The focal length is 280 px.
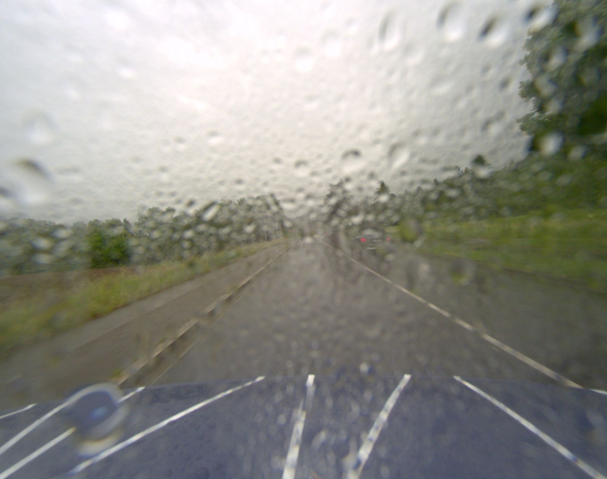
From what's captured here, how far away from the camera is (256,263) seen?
14176 millimetres

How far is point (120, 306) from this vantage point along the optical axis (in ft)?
20.5

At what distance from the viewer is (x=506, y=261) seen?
1063cm

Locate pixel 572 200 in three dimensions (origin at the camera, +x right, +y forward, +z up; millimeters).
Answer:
(51075, 52426, 7398)

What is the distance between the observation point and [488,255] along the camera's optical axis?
12181 millimetres

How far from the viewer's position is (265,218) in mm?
48571

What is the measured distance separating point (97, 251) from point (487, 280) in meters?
80.9

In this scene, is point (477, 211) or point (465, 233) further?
point (477, 211)

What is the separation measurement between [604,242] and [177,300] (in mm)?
18152

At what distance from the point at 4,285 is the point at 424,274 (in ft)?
209

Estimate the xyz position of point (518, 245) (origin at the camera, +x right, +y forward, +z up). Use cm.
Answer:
(1140, 1479, -32)

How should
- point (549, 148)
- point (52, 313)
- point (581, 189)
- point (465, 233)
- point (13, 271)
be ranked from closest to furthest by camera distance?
point (52, 313) → point (549, 148) → point (465, 233) → point (581, 189) → point (13, 271)

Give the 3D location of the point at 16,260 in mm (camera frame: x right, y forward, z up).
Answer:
(-67518, 69012, -4778)

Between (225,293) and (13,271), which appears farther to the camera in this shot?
(13,271)

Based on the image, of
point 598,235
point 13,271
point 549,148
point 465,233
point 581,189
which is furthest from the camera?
point 13,271

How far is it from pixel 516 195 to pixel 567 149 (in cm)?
6712

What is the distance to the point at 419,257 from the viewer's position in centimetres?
1298

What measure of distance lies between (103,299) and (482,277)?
466 inches

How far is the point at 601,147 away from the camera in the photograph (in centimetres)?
1076

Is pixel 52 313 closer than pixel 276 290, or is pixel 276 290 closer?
pixel 52 313

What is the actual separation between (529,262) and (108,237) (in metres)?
92.5

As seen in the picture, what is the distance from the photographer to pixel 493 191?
68512 millimetres

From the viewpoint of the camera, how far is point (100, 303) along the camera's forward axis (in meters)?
6.45
